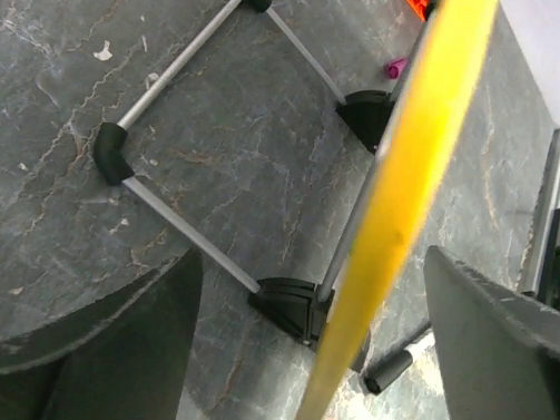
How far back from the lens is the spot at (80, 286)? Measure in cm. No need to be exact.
19
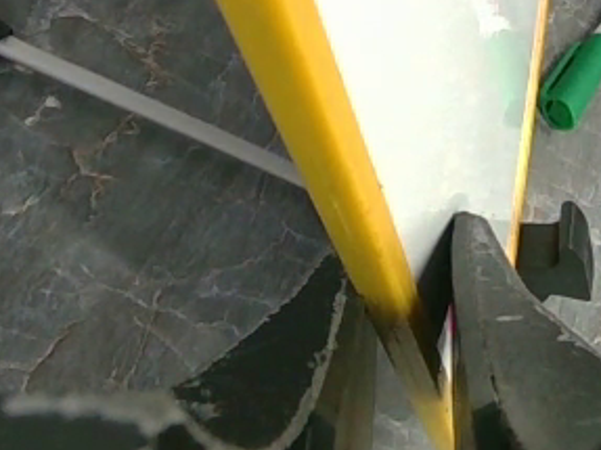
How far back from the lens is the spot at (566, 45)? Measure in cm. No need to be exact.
29
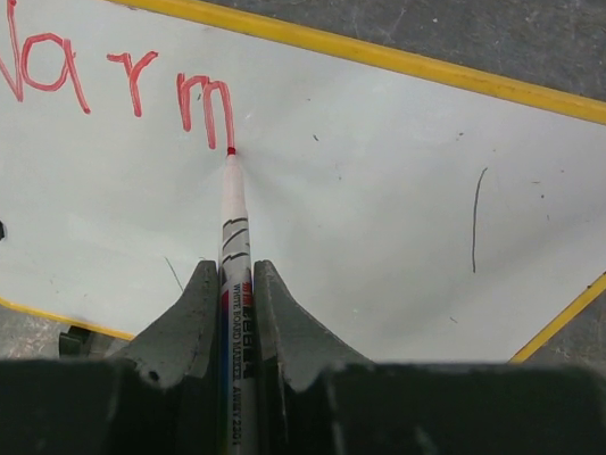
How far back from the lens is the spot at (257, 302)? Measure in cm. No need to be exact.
11
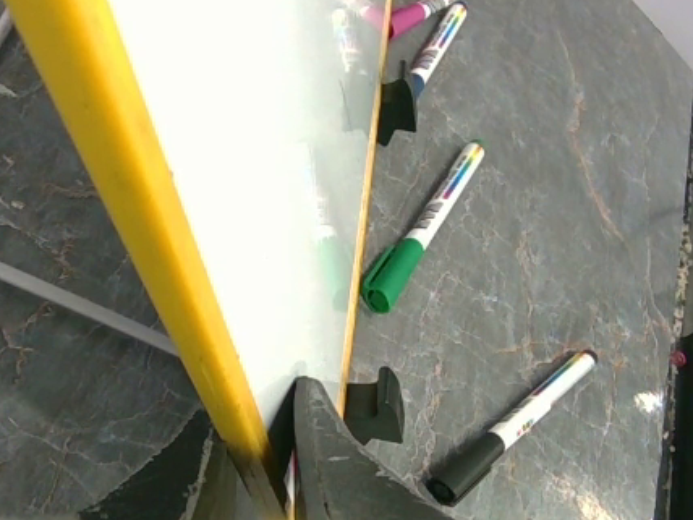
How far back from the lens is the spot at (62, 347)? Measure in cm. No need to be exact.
19
